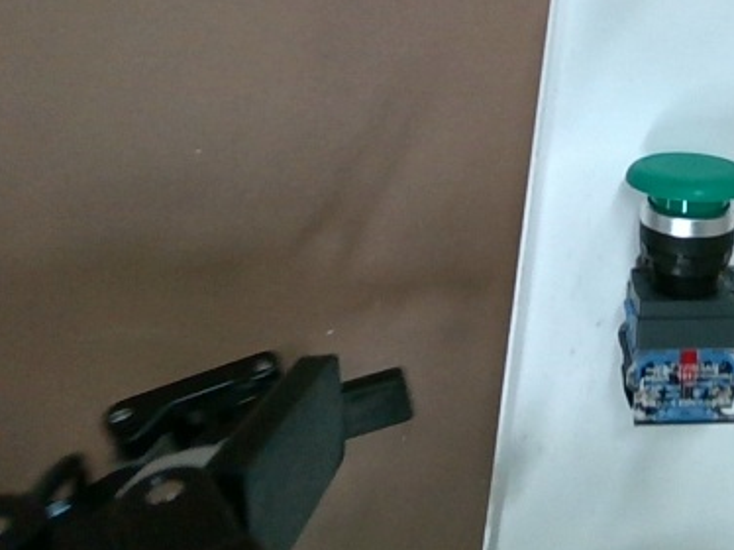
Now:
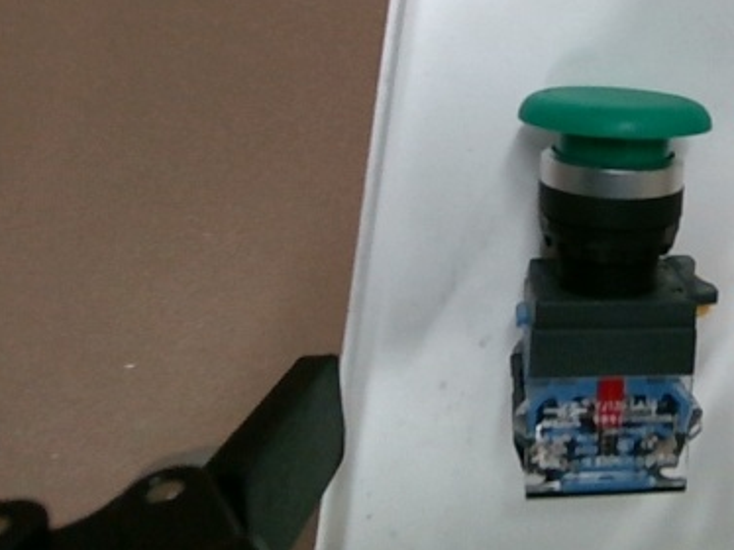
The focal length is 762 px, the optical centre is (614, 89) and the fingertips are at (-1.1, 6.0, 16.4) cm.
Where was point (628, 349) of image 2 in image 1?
[699, 332]
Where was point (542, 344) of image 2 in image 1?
[643, 329]
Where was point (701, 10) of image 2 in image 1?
out of view
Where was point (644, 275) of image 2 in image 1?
[710, 284]
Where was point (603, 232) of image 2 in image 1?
[683, 258]
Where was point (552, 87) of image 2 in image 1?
[646, 155]
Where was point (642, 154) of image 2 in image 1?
[709, 208]
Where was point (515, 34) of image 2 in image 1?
[620, 116]
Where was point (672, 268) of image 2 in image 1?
[728, 275]
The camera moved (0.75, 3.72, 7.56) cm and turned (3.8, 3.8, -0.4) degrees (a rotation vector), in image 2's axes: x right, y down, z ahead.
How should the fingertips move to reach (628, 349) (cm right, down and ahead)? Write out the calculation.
In image 1: (699, 332)
Lens distortion: small
With the camera's turn undone = (699, 332) rotated by (-3.8, -3.8, 0.4) degrees = (648, 388)
Disparity in y = 388 - 349 = 39 px
Pixels from centre = 388 - 89 = 299 px
Depth = (focal length * move down - pixels from centre * move ahead) / disparity = (762 * 3.72 - 299 * 7.56) / 39 = (2834.64 - 2260.44) / 39 = 574.2 / 39 = 14.7 cm
Right of the camera = (x - centre x) * depth / focal length = (628 - 614) * 14.7 / 762 = 0.3 cm
Down from the camera = (y - centre y) * depth / focal length = (349 - 89) * 14.7 / 762 = 5.0 cm
Offset = (right, down, depth) - fingertips = (0.3, 5.0, 14.7) - (-1.1, 6.0, 16.4) = (1.4, -1.0, -1.7) cm
Between the fingers? maybe
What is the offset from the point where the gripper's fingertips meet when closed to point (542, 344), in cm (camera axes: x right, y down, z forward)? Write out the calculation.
In image 1: (643, 329)
Lens distortion: small
With the camera's turn undone = (643, 329) rotated by (-3.8, -3.8, 0.4) degrees = (591, 386)
Disparity in x = 591 - 542 = 49 px
Pixels from centre = 591 - 614 = -23 px
Depth = (focal length * move right - pixels from centre * move ahead) / disparity = (762 * 0.75 - (-23) * 7.56) / 49 = (571.5 - (-173.88)) / 49 = 745.38 / 49 = 15.2 cm
Right of the camera = (x - centre x) * depth / focal length = (542 - 614) * 15.2 / 762 = -1.4 cm
Down from the camera = (y - centre y) * depth / focal length = (344 - 89) * 15.2 / 762 = 5.1 cm
Offset = (right, down, depth) - fingertips = (-1.4, 5.1, 15.2) - (-1.1, 6.0, 16.4) = (-0.3, -0.9, -1.2) cm
Between the fingers? yes
